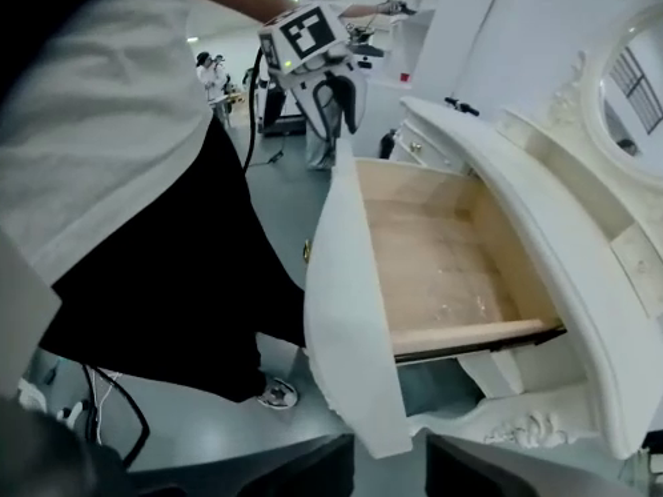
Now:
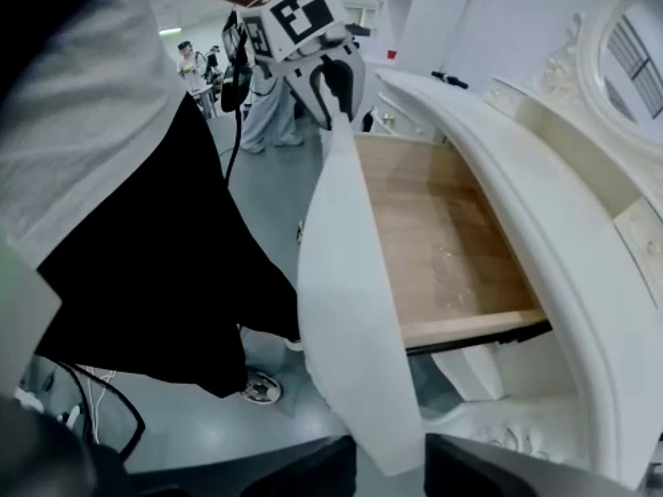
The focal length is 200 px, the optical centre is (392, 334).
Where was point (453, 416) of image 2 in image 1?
[477, 412]
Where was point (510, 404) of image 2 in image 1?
[532, 397]
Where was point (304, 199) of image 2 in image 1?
[319, 212]
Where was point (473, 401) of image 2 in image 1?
[496, 398]
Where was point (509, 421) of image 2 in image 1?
[531, 411]
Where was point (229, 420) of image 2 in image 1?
[242, 424]
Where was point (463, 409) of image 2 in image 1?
[487, 405]
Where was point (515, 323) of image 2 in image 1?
[540, 327]
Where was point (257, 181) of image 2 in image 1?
[273, 192]
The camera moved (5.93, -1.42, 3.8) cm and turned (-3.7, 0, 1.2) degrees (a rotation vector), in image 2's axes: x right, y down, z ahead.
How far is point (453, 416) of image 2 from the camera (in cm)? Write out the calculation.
Match in image 1: (477, 412)
Lens distortion: too large to triangulate
Estimated depth ≈ 30.4 cm
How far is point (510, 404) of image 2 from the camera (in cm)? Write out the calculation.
Match in image 1: (532, 397)
Lens distortion: too large to triangulate
Estimated depth ≈ 20.3 cm
